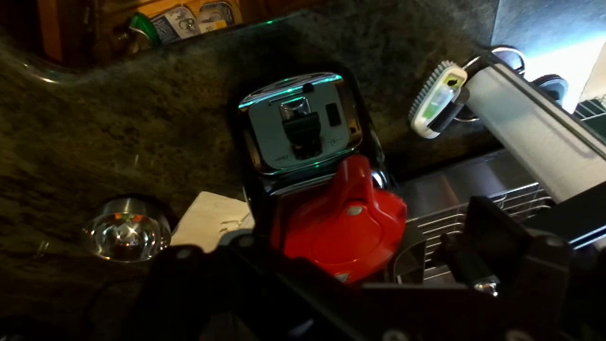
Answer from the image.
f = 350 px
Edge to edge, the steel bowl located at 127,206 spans 12.0 cm.
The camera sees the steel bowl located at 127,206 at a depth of 51.1 cm.
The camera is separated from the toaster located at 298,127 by 33.6 cm.
